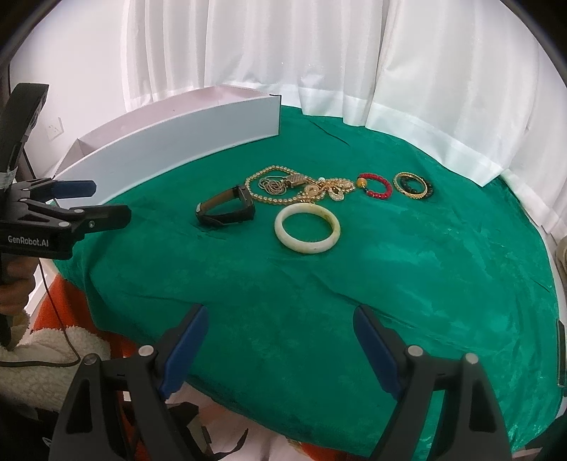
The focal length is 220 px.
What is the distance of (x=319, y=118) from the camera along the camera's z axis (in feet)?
1.834

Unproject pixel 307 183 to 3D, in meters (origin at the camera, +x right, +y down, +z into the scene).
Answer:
(0.041, -0.092, 0.322)

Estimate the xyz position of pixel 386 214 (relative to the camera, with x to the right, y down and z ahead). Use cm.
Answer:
(15.2, -4.2, 28.4)

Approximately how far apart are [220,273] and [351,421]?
18.3 cm

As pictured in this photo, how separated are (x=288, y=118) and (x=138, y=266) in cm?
54.2

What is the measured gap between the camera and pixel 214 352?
0.529 ft

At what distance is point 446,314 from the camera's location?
0.183 metres

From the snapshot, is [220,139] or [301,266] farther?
[220,139]

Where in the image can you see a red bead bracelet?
(376, 184)

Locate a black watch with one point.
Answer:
(227,209)

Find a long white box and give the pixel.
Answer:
(170, 142)

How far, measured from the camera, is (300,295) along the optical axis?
0.650 ft

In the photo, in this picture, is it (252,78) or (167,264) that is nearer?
(167,264)

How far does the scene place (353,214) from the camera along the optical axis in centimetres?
28.2

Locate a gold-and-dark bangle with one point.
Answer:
(413, 184)

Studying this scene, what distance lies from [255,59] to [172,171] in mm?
548

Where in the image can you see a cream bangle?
(307, 229)

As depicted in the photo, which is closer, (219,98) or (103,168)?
(103,168)

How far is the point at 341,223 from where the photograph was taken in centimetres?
26.8

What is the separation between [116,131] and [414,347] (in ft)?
2.358

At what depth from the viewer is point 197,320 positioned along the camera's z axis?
95mm

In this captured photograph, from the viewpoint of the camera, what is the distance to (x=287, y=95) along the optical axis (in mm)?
617
